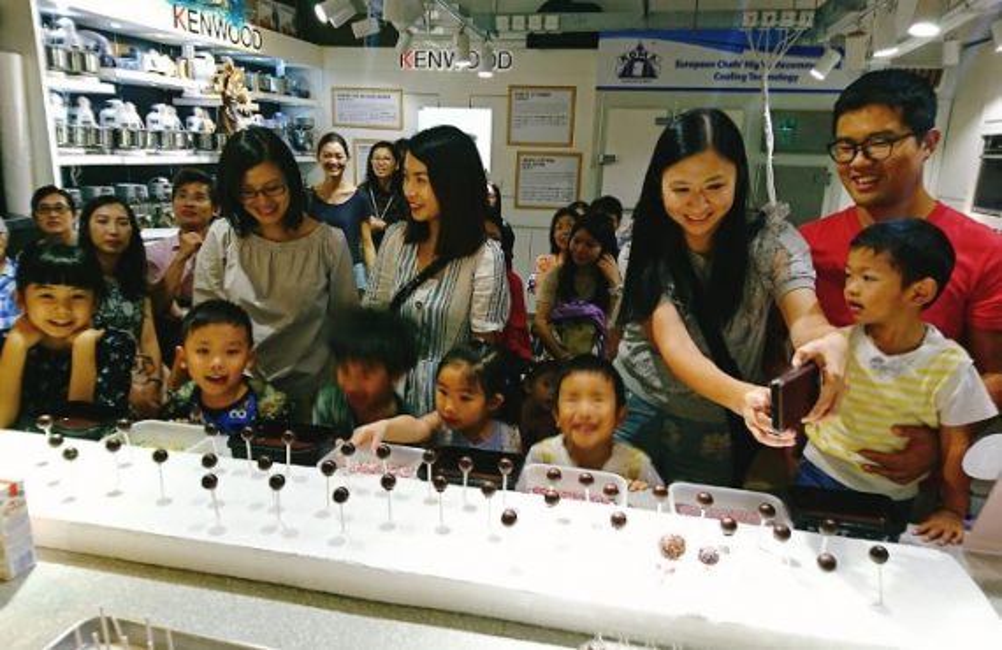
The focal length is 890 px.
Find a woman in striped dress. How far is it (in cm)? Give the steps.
Location: (440, 257)
Edges: (429, 411), (447, 127)
Size in pixels = √((447 − 429)² + (411 − 127)²) = 285 px
Real size ≈ 63.2 cm
Depth = focal length × real size ÷ size in pixels = 890 × 63.2 ÷ 285 = 197.4 cm
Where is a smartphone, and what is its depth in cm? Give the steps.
Location: (793, 396)
Edges: (774, 429), (813, 362)
Size in pixels = √((813 − 774)² + (429 − 362)²) = 78 px
Real size ≈ 12.1 cm
Depth = focal length × real size ÷ size in pixels = 890 × 12.1 ÷ 78 = 138.1 cm
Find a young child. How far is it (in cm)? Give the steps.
Location: (899, 375)
Edges: (899, 220), (920, 533)
Size in pixels = √((920 − 899)² + (533 − 220)²) = 314 px
Real size ≈ 53.9 cm
Depth = focal length × real size ÷ size in pixels = 890 × 53.9 ÷ 314 = 152.8 cm
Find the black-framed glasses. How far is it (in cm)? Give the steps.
Location: (865, 146)
Edges: (828, 153), (914, 134)
Size in pixels = √((914 − 828)² + (153 − 134)²) = 88 px
Real size ≈ 15.3 cm
Depth = focal length × real size ÷ size in pixels = 890 × 15.3 ÷ 88 = 154.7 cm
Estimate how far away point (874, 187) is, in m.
1.571
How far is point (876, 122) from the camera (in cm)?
152.9
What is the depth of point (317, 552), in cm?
145.0
